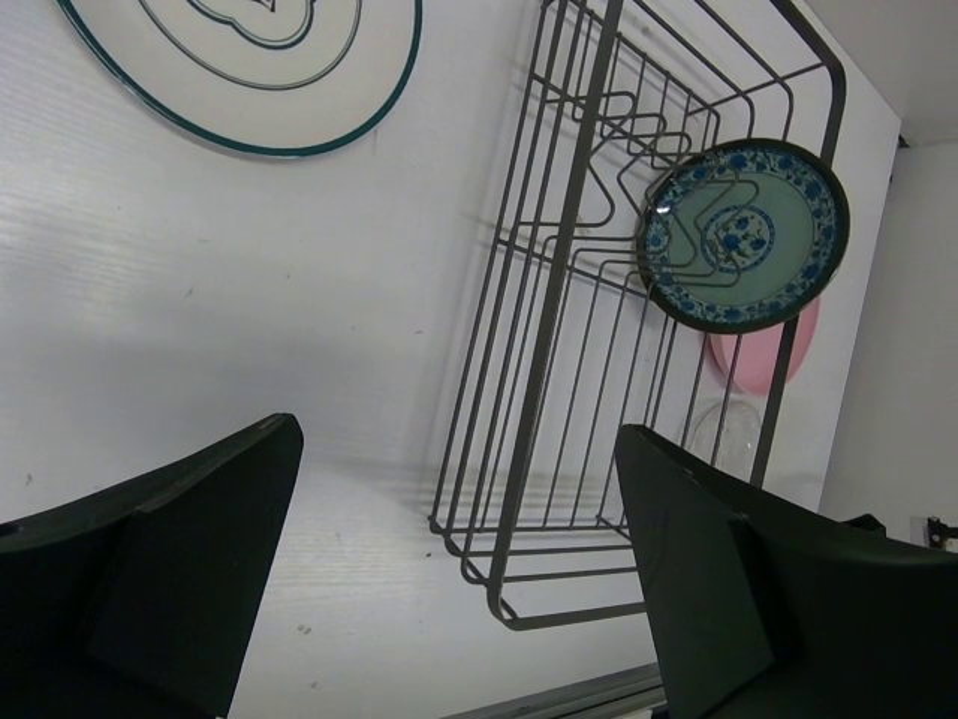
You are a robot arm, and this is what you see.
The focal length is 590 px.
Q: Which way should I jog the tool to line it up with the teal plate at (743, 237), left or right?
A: right
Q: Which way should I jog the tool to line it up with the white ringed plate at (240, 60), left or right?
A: left
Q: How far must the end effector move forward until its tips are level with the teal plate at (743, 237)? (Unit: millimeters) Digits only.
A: 278
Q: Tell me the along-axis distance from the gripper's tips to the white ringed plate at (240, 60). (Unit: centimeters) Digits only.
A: 21.6
